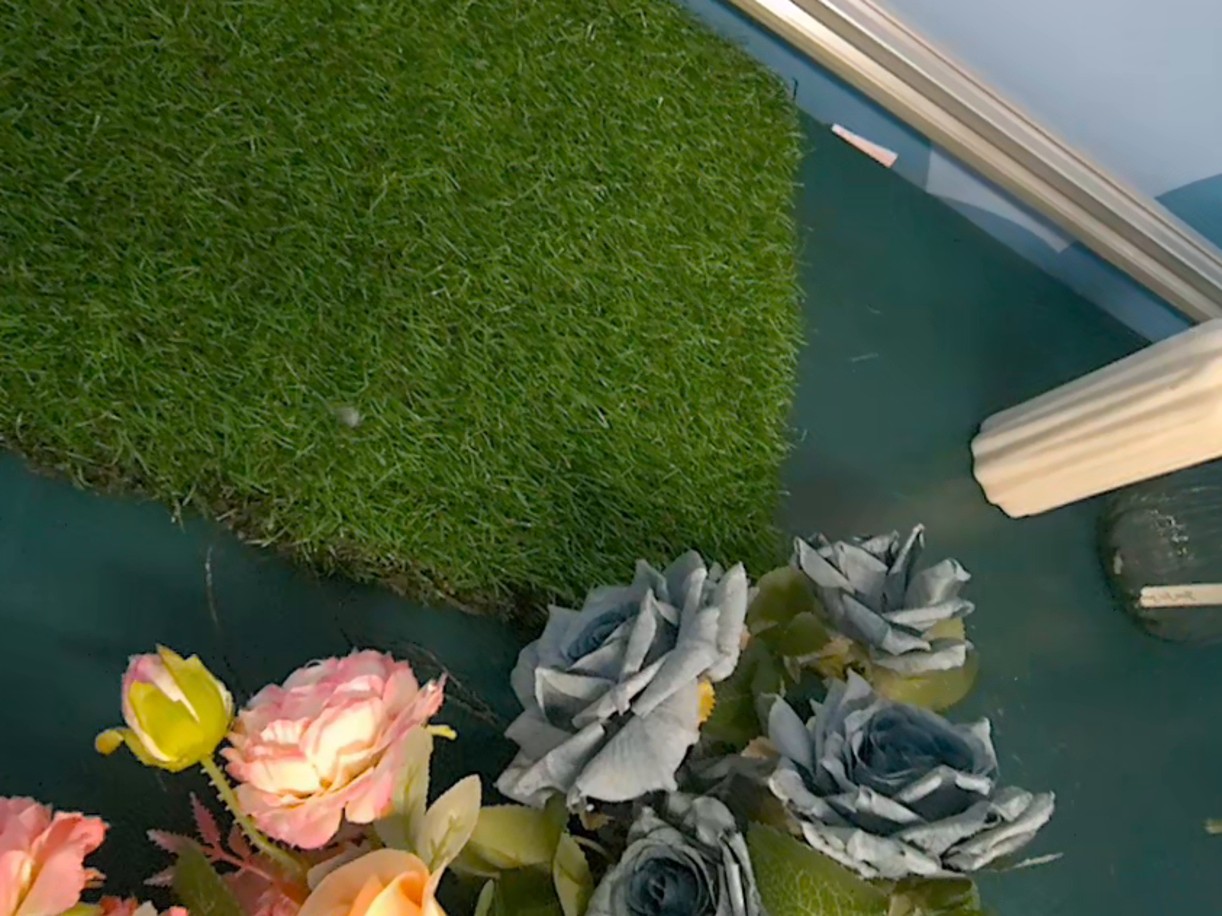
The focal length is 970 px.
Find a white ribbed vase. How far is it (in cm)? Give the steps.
Position in the image: (1185, 405)
Edges: (1143, 349), (1183, 467)
Apparent span = √((1183 − 1143)² + (467 − 349)²) = 125 px
Actual span ≈ 5.7 cm
Distance from the camera = focal length × actual span ÷ apparent span = 970 × 5.7 ÷ 125 = 44.2 cm
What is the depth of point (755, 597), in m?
0.40
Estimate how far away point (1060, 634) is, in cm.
55.1
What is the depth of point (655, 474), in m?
0.43
